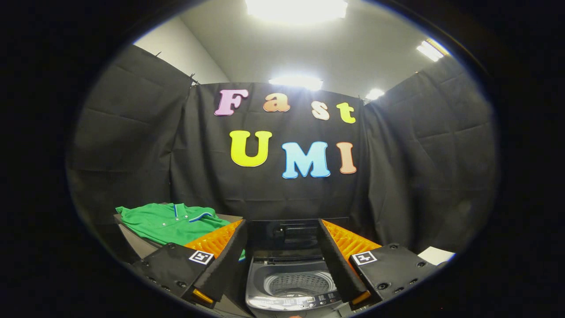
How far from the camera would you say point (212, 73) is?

~160.1 centimetres

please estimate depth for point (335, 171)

~106.0 centimetres

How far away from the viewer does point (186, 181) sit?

~86.0 centimetres

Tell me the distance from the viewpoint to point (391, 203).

~80.2 centimetres

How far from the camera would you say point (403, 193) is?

~76.1 centimetres

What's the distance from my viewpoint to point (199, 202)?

~88.5 centimetres

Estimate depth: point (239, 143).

~103.8 centimetres

